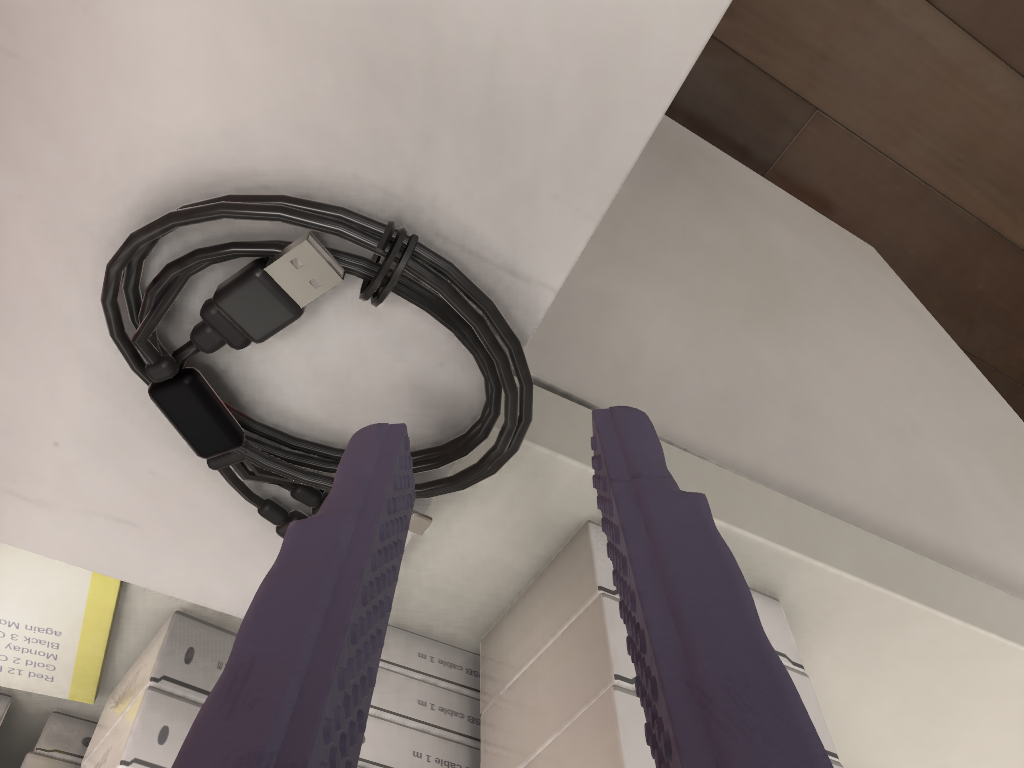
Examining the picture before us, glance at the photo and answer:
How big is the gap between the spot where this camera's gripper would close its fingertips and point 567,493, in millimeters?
99

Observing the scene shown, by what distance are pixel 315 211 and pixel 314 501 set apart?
8.6 centimetres

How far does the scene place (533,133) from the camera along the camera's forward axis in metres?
0.175

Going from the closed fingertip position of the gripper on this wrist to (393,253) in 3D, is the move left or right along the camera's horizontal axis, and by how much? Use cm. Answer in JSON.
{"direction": "left", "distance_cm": 2.3}

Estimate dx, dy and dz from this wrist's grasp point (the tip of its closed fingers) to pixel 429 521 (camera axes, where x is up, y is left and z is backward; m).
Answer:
(-0.024, 0.021, -0.058)

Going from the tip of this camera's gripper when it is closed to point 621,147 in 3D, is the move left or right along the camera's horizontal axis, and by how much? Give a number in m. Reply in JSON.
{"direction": "right", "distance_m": 0.025}

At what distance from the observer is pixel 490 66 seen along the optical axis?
0.166m

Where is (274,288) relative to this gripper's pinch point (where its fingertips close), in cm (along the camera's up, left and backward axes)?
(3.5, 5.1, -1.5)

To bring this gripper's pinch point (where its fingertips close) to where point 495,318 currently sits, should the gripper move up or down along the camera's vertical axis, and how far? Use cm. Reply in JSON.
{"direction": "up", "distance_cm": 2.9}

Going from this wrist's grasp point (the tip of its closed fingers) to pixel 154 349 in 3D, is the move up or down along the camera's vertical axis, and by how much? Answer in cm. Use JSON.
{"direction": "up", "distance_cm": 2.2}

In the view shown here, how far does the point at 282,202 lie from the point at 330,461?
74mm

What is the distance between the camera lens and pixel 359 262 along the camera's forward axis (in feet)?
0.615

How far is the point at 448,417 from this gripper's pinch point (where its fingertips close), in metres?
0.053

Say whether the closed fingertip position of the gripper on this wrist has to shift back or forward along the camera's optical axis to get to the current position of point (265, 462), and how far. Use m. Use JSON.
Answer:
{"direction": "forward", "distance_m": 0.042}

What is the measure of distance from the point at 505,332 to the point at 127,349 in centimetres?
8.9

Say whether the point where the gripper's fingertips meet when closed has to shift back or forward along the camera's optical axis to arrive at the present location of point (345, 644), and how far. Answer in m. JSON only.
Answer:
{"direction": "back", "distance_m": 0.065}

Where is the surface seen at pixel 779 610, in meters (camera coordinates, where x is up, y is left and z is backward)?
(-0.079, -0.094, -0.289)

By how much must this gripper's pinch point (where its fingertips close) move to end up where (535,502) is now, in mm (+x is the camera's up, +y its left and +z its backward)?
(-24, -10, -97)

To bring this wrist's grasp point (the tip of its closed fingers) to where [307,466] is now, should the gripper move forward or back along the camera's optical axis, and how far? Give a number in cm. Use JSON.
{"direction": "forward", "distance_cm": 5.0}

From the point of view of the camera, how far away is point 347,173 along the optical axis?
17.8 centimetres
